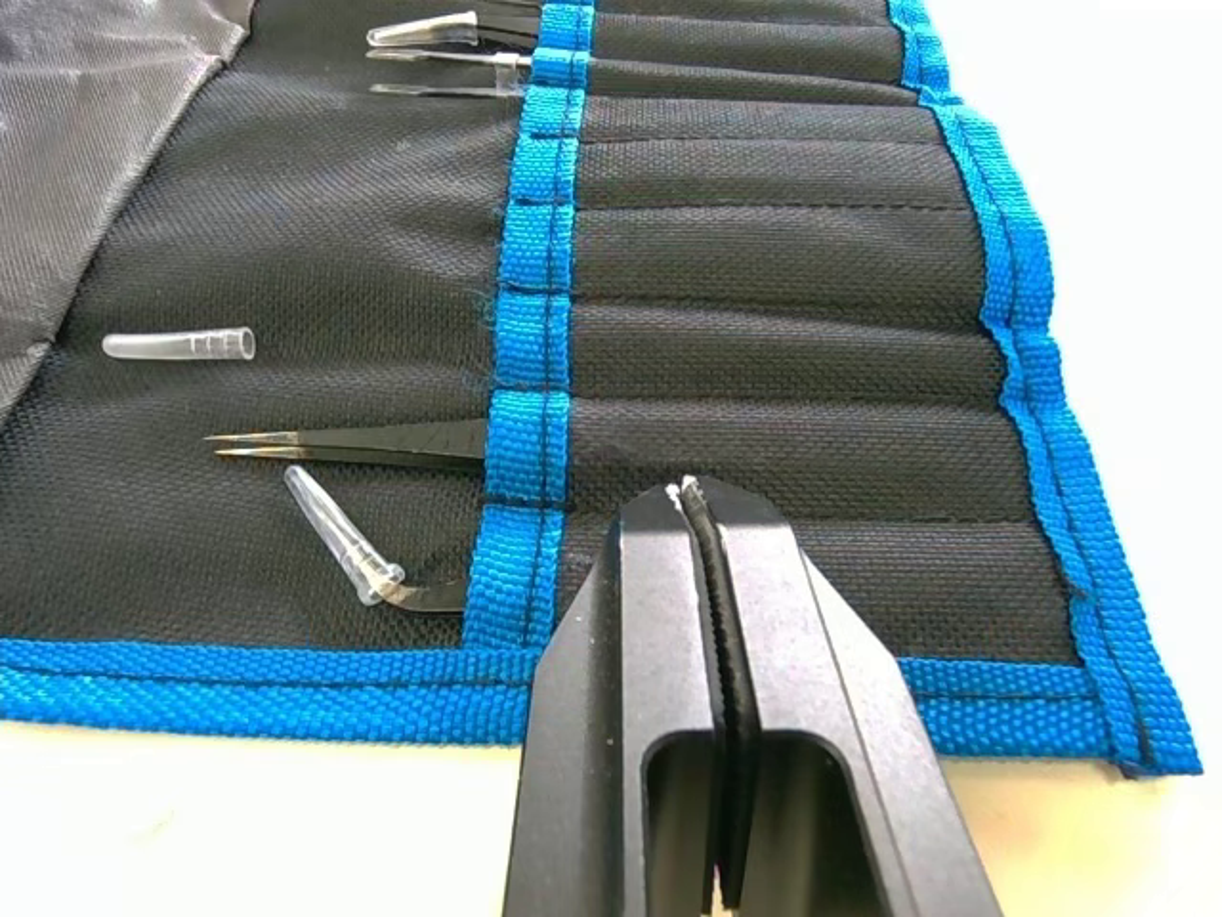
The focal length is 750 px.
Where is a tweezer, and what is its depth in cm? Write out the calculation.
Pixel: (451, 444)
Opposite edges: (252, 457), (484, 443)
Apparent size = √((484 - 252)² + (457 - 443)²) = 232 px
True size ≈ 3.5 cm
Depth = focal length · true size / apparent size = 750 · 3.5 / 232 = 11.3 cm
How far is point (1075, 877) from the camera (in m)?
0.085
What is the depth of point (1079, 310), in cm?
12.4
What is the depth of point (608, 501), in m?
0.108
